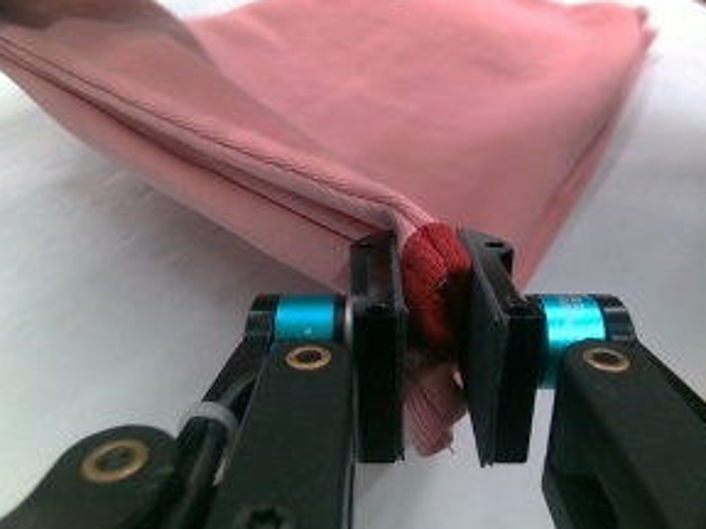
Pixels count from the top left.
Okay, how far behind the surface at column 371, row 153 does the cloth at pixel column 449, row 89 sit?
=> Something like 0.036 meters.
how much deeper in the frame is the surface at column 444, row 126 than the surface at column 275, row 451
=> About 0.180 meters.
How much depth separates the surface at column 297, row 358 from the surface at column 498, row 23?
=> Something like 0.226 meters.
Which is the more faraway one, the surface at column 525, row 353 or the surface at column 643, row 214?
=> the surface at column 643, row 214
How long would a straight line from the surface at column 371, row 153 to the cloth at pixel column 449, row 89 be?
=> approx 0.066 meters
